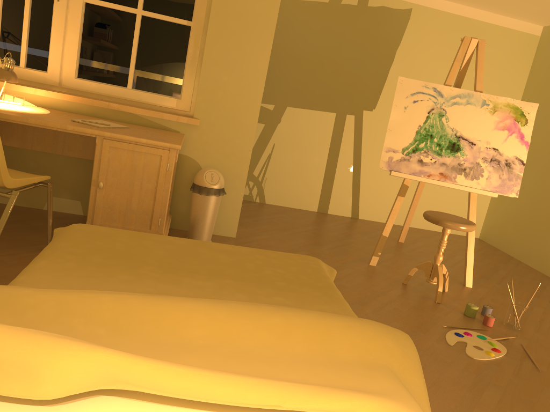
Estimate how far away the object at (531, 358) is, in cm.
261.5
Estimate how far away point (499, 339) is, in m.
2.76
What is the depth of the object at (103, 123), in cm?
295.2
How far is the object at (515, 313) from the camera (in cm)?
299.3
